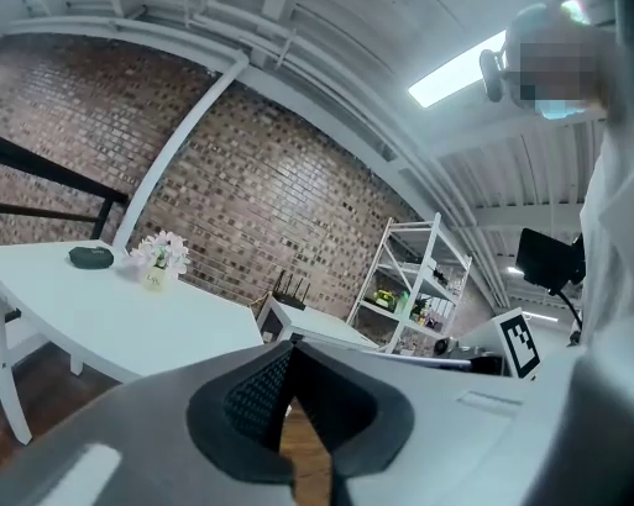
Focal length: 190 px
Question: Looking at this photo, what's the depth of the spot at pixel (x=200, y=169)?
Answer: 47.6 inches or so.

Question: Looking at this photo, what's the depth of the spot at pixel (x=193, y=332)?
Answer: 16.4 inches or so.

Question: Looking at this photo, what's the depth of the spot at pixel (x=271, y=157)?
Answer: 57.4 inches or so.

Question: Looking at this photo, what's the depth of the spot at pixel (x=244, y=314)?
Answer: 29.5 inches or so.

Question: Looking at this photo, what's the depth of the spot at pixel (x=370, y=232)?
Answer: 78.4 inches or so.

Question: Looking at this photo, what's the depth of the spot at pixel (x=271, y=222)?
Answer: 59.2 inches or so.

